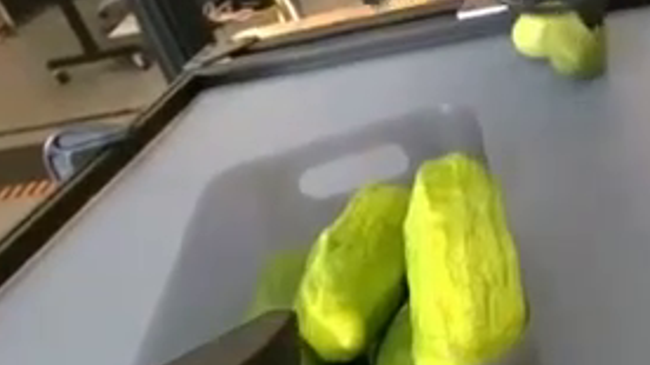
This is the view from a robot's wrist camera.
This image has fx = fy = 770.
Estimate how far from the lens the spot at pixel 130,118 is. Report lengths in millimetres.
756
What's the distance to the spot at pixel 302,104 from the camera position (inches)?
27.4
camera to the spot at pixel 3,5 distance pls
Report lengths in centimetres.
574.8
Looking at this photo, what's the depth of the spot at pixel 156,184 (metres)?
0.653
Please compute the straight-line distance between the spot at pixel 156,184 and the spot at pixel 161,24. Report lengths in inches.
44.4
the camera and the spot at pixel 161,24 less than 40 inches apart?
no
